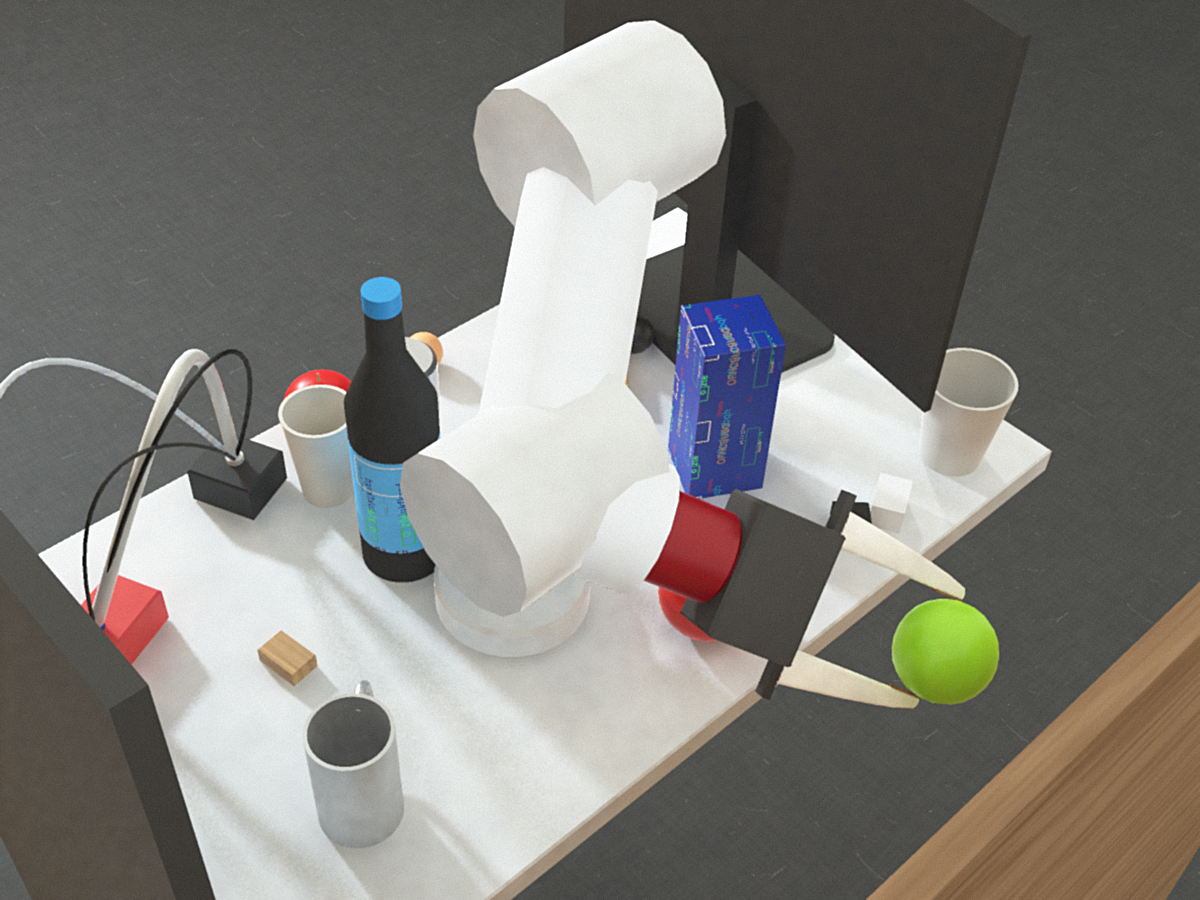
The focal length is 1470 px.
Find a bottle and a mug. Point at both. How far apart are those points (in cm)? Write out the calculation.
Bottle: at (388, 435), depth ≈ 117.0 cm
Mug: at (360, 790), depth ≈ 106.2 cm
Offset in the image plane ≈ 25.7 cm
Depth offset = 117.0 - 106.2 = 10.8 cm
Straight-line distance = √(offset in the image plane² + depth offset²) = √(25.7² + 10.8²) = 27.9 cm
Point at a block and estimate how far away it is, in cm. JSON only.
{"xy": [890, 502], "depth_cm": 135.0}
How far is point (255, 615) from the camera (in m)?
1.269
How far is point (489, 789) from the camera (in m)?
1.157
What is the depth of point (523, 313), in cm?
81.9
